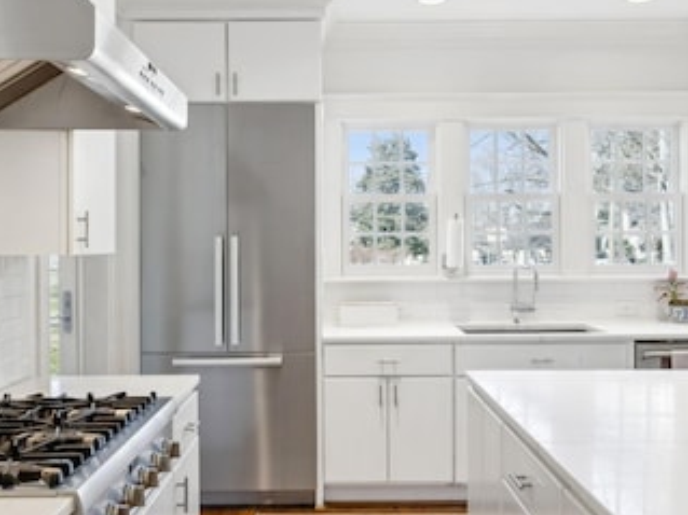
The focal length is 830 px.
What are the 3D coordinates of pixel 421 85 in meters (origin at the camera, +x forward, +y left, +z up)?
(4.83, -0.45, 1.00)

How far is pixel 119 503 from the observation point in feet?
6.08

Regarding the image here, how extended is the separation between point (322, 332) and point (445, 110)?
153 cm

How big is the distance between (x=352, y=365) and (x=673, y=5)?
254cm

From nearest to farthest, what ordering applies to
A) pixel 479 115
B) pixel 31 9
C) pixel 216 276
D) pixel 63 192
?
pixel 31 9 → pixel 63 192 → pixel 216 276 → pixel 479 115

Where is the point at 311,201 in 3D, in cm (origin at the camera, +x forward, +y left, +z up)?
(411, 16, 28)

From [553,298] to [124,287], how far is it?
246 centimetres

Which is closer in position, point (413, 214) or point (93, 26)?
point (93, 26)

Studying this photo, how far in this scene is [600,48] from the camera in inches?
191

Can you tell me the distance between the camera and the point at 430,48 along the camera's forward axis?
481cm

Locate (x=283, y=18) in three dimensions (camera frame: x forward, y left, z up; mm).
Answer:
(4115, 301, 1190)

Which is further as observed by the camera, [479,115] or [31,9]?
[479,115]

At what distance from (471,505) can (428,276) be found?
6.96 ft

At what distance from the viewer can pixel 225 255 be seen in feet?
13.4

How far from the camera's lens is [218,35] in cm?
410

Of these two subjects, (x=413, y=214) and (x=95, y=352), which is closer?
(x=95, y=352)

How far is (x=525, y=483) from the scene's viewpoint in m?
2.07

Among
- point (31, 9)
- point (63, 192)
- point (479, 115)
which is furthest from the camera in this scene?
point (479, 115)

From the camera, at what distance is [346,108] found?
479 centimetres

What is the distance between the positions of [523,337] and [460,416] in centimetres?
51

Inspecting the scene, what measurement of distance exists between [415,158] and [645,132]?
1.39 meters

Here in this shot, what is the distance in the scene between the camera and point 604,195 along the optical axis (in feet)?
16.3

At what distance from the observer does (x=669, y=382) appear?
2654 mm
